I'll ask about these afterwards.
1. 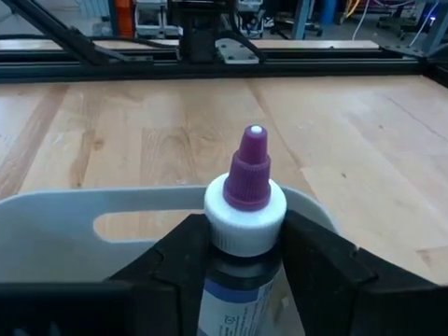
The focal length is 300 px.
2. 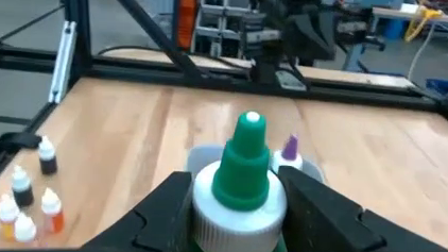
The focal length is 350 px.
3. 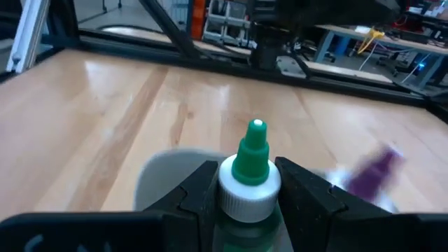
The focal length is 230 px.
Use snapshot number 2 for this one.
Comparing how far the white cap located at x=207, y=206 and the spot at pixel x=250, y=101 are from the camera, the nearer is the white cap located at x=207, y=206.
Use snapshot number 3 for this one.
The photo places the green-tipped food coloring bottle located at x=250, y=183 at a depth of 8.6 centimeters.
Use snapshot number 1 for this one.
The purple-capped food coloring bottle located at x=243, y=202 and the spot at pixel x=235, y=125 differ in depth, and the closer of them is the purple-capped food coloring bottle located at x=243, y=202.
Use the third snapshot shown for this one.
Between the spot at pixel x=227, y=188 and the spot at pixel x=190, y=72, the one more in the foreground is the spot at pixel x=227, y=188.
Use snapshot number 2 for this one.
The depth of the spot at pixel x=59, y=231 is 34.4 centimeters.
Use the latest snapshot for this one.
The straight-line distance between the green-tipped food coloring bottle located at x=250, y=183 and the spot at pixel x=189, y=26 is 237.3 centimeters.
